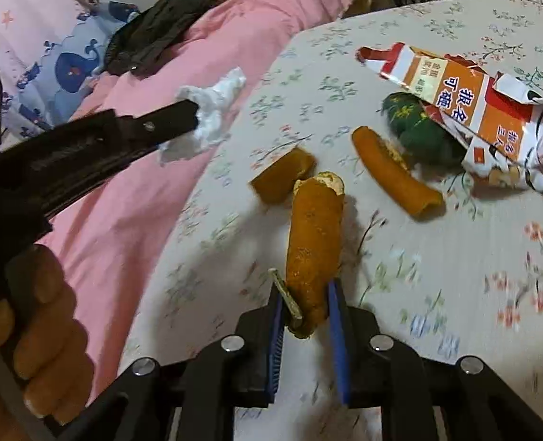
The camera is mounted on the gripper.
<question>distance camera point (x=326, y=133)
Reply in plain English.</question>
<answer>It's 223 mm away.</answer>
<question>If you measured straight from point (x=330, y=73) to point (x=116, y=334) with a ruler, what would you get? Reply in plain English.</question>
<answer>Around 333 mm.</answer>
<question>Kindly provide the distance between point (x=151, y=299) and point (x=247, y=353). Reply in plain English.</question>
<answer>Around 189 mm, point to point.</answer>
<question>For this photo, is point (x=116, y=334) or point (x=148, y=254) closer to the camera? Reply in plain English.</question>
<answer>Point (x=116, y=334) is in front.</answer>
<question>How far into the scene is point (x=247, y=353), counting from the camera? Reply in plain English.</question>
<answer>About 77 mm from the camera.</answer>
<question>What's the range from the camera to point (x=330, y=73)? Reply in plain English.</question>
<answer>Depth: 270 mm.</answer>
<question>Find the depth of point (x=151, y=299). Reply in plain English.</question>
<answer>Its depth is about 235 mm.</answer>
